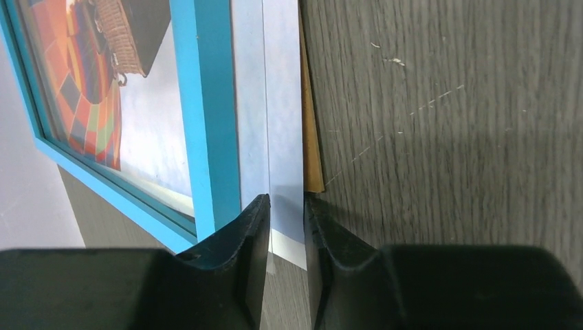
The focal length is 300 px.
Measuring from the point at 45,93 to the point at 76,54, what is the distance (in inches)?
6.00

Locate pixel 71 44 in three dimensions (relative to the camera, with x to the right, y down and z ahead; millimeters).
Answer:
(-219, -122, 293)

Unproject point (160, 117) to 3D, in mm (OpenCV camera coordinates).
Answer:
(-94, -35, 214)

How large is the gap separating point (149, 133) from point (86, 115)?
141 millimetres

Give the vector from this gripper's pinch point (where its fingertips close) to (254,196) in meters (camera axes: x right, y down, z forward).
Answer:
(-0.019, -0.001, 0.019)

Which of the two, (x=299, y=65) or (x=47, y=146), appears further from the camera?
(x=47, y=146)

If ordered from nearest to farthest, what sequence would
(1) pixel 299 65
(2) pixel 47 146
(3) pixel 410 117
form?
(3) pixel 410 117 → (1) pixel 299 65 → (2) pixel 47 146

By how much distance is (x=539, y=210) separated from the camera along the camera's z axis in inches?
3.68

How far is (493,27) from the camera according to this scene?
0.289 ft

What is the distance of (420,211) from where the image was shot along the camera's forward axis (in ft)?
0.388

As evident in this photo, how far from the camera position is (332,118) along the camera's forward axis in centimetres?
13.2

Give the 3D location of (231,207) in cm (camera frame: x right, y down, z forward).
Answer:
(-3.4, 2.3, 17.1)

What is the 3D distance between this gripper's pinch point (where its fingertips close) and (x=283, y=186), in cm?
1.0

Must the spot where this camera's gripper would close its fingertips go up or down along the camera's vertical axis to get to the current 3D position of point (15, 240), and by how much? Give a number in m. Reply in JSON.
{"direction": "down", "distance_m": 0.102}

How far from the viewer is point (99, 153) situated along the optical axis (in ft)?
1.036

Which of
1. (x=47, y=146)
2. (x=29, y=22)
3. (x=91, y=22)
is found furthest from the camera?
(x=47, y=146)

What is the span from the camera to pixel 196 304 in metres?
0.051

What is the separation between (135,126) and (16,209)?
40.7cm

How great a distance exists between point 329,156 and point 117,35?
7.85 inches

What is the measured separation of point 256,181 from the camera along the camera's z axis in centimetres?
16.6

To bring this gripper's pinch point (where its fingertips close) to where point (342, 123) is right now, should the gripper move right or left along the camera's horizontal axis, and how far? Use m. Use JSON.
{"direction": "right", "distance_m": 0.025}

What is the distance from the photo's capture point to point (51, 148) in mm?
388

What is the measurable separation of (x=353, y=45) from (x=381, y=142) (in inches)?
1.58

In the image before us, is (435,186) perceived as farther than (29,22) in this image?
No

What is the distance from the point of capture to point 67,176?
1.554 feet

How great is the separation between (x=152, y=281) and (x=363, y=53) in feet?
0.356
